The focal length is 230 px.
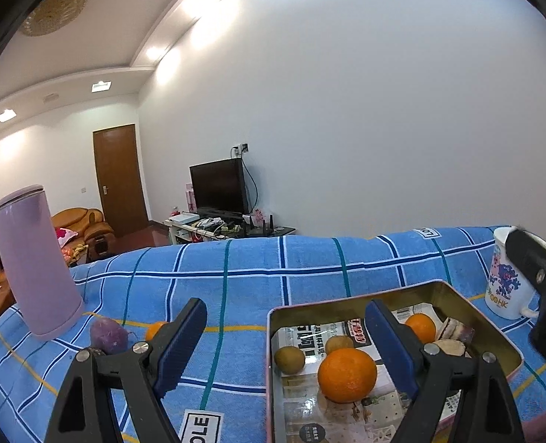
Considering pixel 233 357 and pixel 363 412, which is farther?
pixel 233 357

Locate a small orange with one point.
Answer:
(154,330)

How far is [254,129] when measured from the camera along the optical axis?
5.462 ft

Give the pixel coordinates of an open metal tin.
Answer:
(478, 317)

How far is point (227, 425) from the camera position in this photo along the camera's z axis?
0.392ft

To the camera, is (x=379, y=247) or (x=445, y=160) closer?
(x=379, y=247)

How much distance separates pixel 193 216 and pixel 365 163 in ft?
5.603

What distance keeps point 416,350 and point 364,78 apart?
4.428ft

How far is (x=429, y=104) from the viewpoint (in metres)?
0.818

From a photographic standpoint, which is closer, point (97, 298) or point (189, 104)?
point (97, 298)

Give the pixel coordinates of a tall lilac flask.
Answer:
(34, 261)

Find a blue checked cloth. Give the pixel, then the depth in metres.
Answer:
[245,280], 0.286 metres

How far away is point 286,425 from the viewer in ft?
0.385

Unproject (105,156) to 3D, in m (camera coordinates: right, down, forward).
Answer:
(-3.101, -1.271, 3.254)

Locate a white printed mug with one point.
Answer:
(504, 280)

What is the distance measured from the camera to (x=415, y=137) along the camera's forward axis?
0.929 meters

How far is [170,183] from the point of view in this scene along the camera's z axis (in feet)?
9.766

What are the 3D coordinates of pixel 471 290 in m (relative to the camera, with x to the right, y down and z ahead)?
(0.281, 0.092, 0.220)

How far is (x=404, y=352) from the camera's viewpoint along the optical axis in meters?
0.062

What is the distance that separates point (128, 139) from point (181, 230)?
2827mm

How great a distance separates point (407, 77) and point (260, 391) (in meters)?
1.326

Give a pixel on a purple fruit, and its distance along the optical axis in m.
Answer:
(108, 335), 0.173 m

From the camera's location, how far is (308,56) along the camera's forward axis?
46.64 inches
